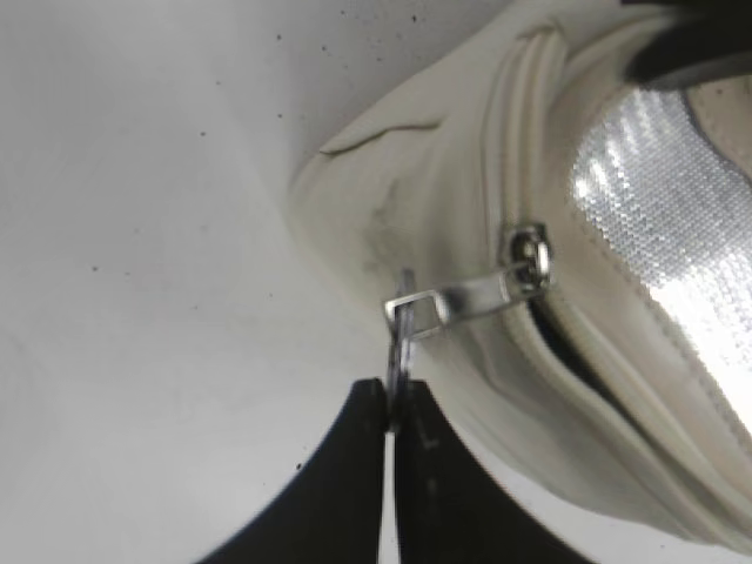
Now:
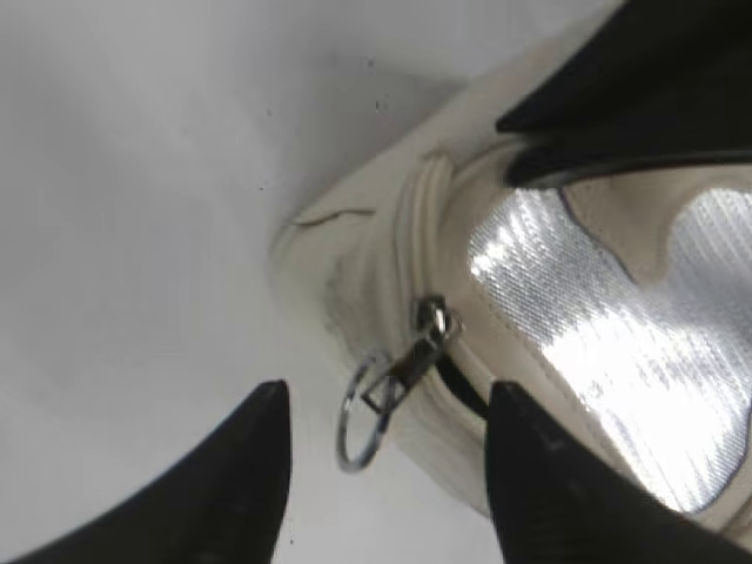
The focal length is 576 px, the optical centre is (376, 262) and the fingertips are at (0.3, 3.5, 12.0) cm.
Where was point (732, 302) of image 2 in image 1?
out of view
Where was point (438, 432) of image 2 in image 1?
[519, 402]
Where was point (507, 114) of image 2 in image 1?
out of view
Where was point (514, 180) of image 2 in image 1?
[639, 73]
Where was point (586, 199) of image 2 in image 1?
[716, 107]
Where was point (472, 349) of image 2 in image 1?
[573, 298]
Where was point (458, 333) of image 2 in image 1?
[560, 276]
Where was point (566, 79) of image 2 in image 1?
out of view
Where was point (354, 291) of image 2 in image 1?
[413, 220]
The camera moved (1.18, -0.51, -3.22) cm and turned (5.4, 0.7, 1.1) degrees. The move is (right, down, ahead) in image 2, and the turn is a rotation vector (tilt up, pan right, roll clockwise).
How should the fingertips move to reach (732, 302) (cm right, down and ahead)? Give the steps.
In image 1: out of view, so can't triangulate
Depth by eye ≈ 16.9 cm
Right of the camera = (x − centre x) × depth ÷ focal length = (732 − 376) × 16.9 ÷ 576 = 10.4 cm
Down from the camera = (y − centre y) × depth ÷ focal length = (302 − 262) × 16.9 ÷ 576 = 1.2 cm
Offset = (right, down, depth) − fingertips = (10.4, 1.2, 16.9) − (0.3, 3.5, 12.0) = (10.1, -2.3, 4.9) cm
Between the fingers? no
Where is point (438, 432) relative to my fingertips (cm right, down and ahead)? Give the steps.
In image 1: (519, 402)
Lens distortion: small
Without the rotation = (519, 402) rotated by (-5.4, -0.7, -1.1) degrees = (519, 458)
Parallax in x = 519 − 438 = 81 px
Pixels from centre = 519 − 376 = 143 px
Depth = (focal length × move right − pixels from centre × move ahead) ÷ parallax = (576 × 1.18 − 143 × (-3.22)) ÷ 81 = (679.68 − (-460.46)) ÷ 81 = 1140.14 ÷ 81 = 14.1 cm
Right of the camera = (x − centre x) × depth ÷ focal length = (438 − 376) × 14.1 ÷ 576 = 1.5 cm
Down from the camera = (y − centre y) × depth ÷ focal length = (432 − 262) × 14.1 ÷ 576 = 4.2 cm
Offset = (right, down, depth) − fingertips = (1.5, 4.2, 14.1) − (0.3, 3.5, 12.0) = (1.2, 0.7, 2.1) cm
Between the fingers? no
